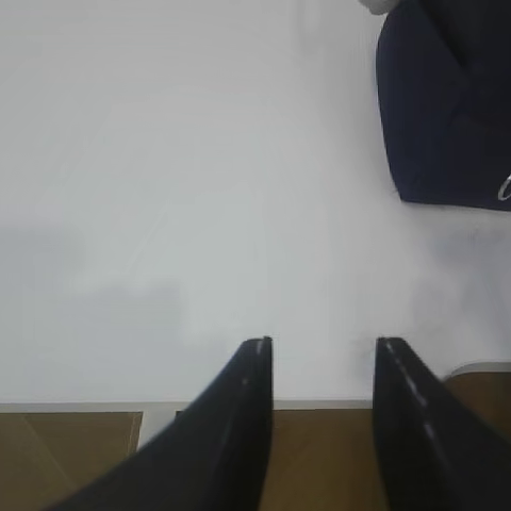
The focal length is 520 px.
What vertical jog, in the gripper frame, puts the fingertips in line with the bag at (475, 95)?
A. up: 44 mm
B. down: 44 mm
A
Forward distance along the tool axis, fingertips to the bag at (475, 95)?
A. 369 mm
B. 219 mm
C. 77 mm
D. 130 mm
B
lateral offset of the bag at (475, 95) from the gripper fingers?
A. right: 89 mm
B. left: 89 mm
A
